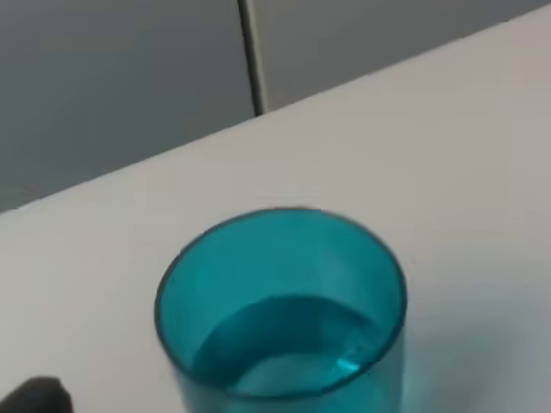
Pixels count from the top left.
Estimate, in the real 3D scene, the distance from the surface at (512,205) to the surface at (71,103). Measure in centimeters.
27.8 centimeters

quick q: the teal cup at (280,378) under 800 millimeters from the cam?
yes

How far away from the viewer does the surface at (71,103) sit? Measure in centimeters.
54.2 centimeters

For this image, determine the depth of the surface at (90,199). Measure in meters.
0.420 meters

